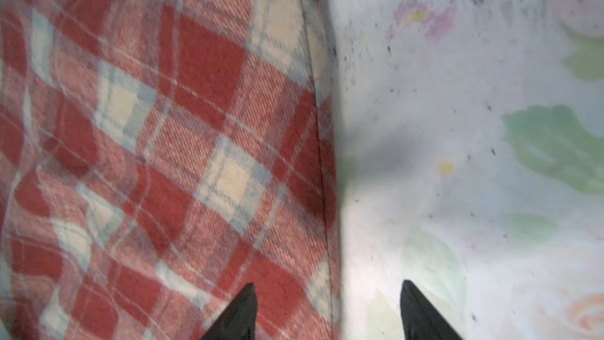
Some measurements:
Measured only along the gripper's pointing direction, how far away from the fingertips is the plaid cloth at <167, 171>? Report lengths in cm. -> 7.0 cm
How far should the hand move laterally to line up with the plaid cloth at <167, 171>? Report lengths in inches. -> Left by 4.0 in
